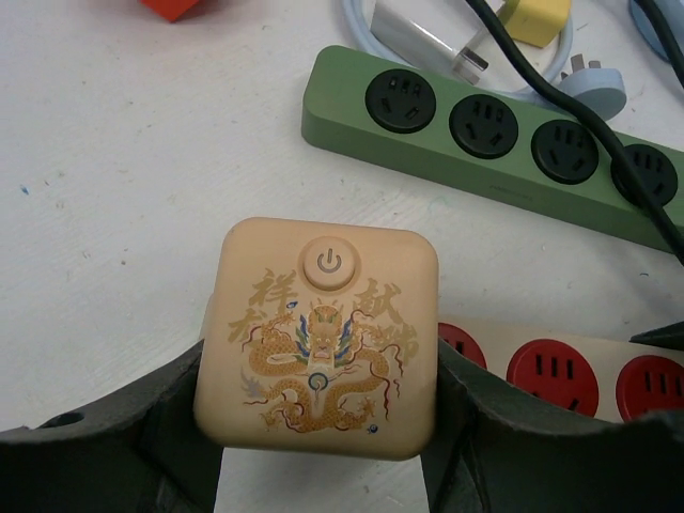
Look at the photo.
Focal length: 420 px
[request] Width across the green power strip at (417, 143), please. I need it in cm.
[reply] Around 5.2 cm across.
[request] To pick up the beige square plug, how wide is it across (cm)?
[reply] 5.6 cm, roughly.
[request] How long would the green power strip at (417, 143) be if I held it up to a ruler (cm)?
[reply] About 16.6 cm, I think.
